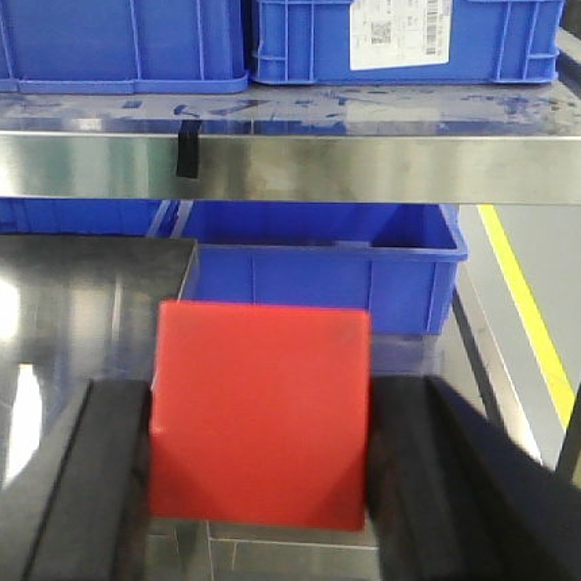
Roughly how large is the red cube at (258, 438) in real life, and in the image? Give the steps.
Real span: about 3.3 cm
Opposite edges: (254, 523), (265, 306)
Span in the image = sqrt((265 - 254)^2 + (523 - 306)^2) = 217 px
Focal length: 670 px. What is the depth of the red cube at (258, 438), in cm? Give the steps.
Depth = focal length * real span / span in the image = 670 * 3.3 / 217 = 10.2 cm
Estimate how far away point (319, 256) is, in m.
1.05
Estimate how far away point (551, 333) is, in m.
1.64
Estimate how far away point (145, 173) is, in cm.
55.1
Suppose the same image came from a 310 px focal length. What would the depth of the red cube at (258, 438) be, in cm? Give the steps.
Depth = focal length * real span / span in the image = 310 * 3.3 / 217 = 4.7 cm
